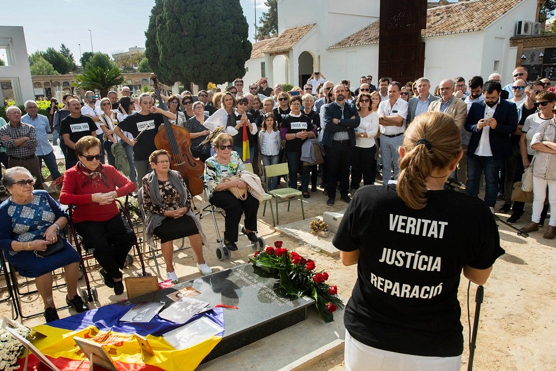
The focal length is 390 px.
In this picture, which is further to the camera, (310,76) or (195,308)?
(310,76)

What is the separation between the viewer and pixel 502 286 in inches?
173

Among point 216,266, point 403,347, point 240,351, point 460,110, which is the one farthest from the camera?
point 460,110

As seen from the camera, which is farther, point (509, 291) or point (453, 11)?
point (453, 11)

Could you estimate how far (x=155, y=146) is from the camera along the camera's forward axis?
702 cm

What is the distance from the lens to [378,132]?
7.32 metres

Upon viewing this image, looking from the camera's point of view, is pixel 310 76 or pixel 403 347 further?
pixel 310 76

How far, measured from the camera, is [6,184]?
389 centimetres

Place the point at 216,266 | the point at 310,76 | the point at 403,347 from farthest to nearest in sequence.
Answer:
the point at 310,76 → the point at 216,266 → the point at 403,347

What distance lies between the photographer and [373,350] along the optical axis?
1648 mm

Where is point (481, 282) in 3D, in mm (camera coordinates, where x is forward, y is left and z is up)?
(1702, -891, -425)

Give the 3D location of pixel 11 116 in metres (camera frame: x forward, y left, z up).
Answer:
(7.34, 4.92, 1.28)

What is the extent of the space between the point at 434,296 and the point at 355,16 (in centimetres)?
2792

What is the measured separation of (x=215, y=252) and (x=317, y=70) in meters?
23.0

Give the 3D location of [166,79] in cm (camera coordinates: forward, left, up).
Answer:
(2661, 749, 712)

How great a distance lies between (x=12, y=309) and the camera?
426 cm

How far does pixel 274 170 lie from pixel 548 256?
13.8 ft

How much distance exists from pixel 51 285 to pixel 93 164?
135 centimetres

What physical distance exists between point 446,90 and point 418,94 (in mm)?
1063

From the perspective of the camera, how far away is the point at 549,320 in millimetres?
3793

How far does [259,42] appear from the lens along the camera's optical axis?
33.5m

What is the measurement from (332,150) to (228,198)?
8.41 feet

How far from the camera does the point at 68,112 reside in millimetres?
8596
